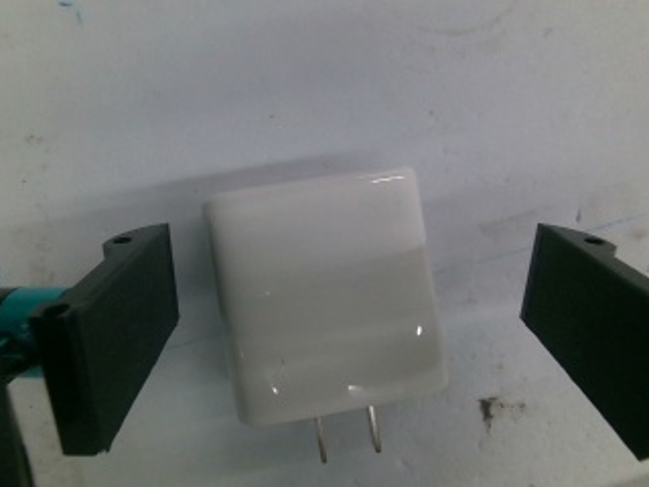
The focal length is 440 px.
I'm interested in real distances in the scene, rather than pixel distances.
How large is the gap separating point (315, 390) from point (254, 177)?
5.5cm

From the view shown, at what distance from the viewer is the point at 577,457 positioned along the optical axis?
122mm

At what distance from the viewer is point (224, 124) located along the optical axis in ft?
0.37

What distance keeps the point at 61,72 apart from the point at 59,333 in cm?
7.9

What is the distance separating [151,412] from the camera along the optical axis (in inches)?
4.33

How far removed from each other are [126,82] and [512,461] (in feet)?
0.47

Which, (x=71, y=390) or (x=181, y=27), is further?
(x=181, y=27)

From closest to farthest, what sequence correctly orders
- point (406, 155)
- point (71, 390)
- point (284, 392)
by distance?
point (71, 390) < point (284, 392) < point (406, 155)

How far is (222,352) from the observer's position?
0.11 meters

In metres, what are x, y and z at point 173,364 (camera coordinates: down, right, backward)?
(0.031, -0.039, -0.111)

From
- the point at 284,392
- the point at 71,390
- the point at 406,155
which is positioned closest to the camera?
the point at 71,390

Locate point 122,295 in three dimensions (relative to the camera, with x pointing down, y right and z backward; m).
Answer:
(0.009, -0.034, -0.074)

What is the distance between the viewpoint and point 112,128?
0.360ft

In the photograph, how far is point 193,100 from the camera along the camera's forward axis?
0.11m

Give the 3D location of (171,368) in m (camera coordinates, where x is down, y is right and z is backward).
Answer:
(0.032, -0.039, -0.111)

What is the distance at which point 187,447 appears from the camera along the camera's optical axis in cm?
11.1

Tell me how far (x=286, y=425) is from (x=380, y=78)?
0.09 m

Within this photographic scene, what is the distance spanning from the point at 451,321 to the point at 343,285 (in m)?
0.04

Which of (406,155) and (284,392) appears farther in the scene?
(406,155)

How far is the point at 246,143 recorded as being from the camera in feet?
0.37

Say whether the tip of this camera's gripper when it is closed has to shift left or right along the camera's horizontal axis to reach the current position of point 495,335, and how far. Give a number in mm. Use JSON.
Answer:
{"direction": "right", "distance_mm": 40}

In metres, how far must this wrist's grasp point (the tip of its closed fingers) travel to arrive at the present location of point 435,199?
0.03

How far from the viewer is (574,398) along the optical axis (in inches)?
4.80

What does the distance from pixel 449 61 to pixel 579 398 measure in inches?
3.87

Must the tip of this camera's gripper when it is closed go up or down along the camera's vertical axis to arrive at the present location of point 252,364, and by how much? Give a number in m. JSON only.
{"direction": "down", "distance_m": 0.020}

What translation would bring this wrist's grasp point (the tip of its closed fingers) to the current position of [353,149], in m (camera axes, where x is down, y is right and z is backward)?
(-0.031, 0.001, -0.003)
